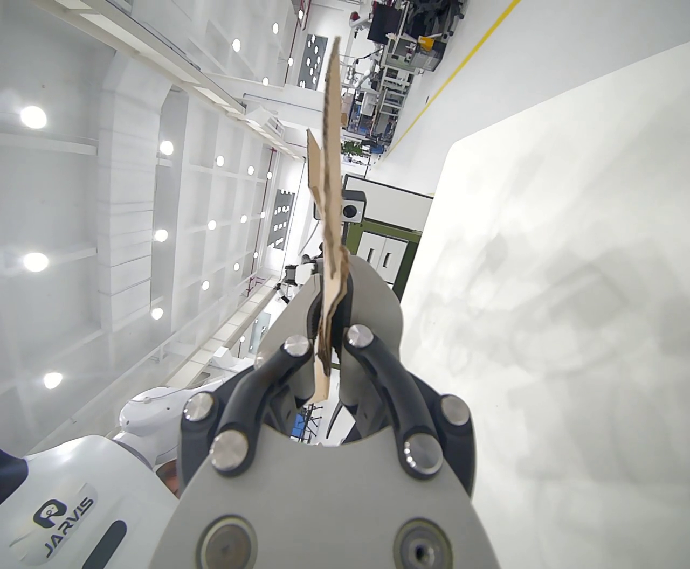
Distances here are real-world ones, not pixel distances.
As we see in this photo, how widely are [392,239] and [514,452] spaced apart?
1457 millimetres

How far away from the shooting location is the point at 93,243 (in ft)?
12.413

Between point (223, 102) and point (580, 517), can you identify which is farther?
point (223, 102)

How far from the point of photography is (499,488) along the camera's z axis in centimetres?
22.6

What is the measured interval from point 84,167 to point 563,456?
5278 millimetres

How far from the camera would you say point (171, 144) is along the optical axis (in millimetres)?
4404

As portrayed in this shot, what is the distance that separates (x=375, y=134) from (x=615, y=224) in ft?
19.009

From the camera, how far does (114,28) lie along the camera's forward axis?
2.604 m

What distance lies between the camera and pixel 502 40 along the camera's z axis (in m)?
1.657

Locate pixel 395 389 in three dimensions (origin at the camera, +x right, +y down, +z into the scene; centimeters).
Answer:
(1.5, 3.3, 6.9)

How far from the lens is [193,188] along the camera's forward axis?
4885mm

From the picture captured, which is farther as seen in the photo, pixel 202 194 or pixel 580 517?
pixel 202 194

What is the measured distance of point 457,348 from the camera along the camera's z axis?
14.26 inches

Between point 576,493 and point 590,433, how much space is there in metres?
0.044

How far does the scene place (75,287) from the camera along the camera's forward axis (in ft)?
11.668

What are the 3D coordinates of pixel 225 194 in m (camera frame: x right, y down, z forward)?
(-2.618, -1.699, 5.767)

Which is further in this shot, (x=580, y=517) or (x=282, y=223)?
(x=282, y=223)
